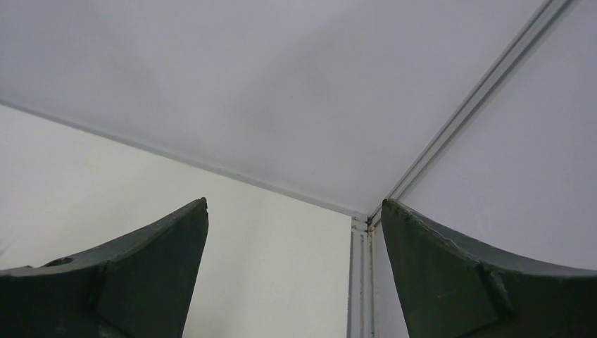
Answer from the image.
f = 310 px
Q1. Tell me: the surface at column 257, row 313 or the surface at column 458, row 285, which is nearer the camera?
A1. The surface at column 458, row 285.

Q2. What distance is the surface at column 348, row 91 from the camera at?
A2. 62.2 cm.

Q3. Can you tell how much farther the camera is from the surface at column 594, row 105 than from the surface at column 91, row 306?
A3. 30.2 cm.

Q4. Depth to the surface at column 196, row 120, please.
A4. 72.5 cm.

